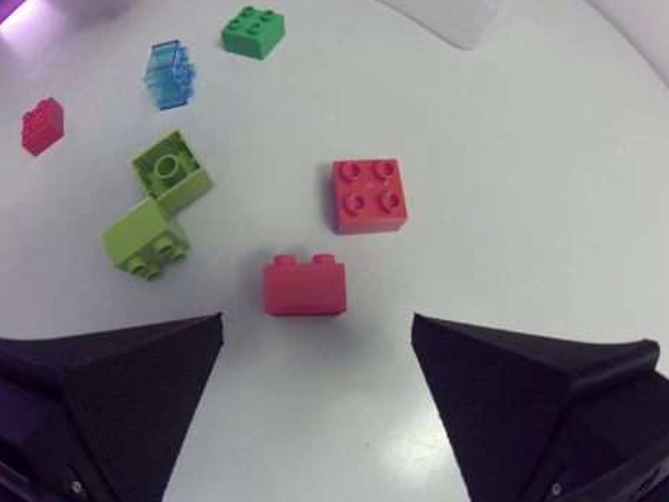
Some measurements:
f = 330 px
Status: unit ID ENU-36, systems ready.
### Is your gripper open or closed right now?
It's open.

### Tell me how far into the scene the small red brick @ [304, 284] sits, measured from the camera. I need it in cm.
12.7 cm

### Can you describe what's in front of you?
I see a pale, smooth surface with several toy building bricks scattered on it, in red, green, light green and clear blue. My two dark gripper fingers reach in from the bottom corners, and part of a white object shows at the top edge.

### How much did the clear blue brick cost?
I can't tell its price.

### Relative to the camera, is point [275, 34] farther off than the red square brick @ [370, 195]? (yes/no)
yes

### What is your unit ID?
My unit ID is ENU-36.

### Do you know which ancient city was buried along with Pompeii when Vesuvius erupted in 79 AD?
Herculaneum.

